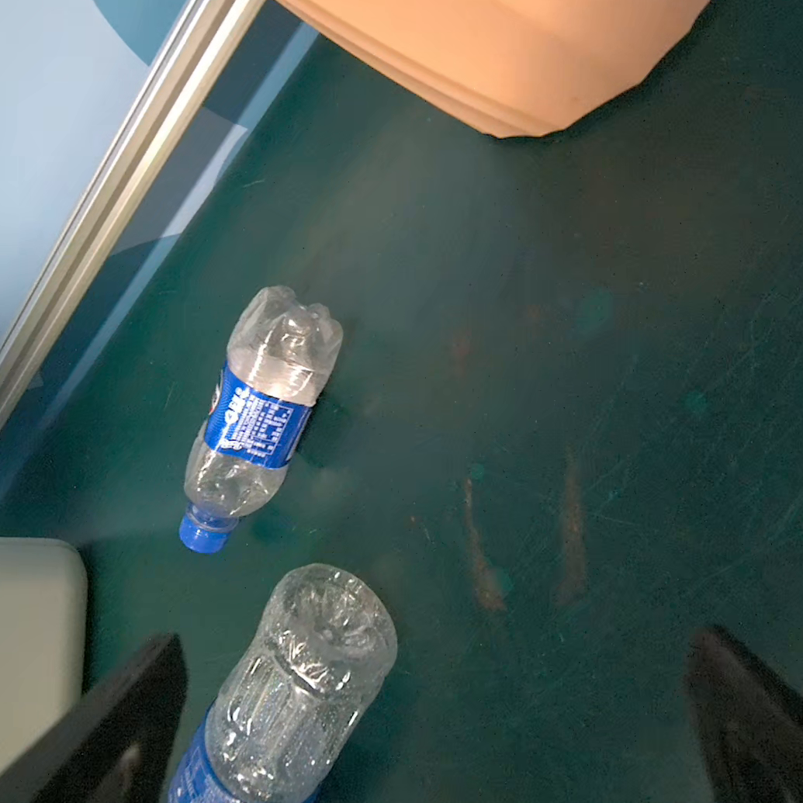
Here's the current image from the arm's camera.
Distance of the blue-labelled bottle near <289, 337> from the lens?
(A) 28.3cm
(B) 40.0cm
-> (A) 28.3cm
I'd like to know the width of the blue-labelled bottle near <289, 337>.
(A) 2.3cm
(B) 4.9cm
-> (B) 4.9cm
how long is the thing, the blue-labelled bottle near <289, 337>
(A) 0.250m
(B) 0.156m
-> (B) 0.156m
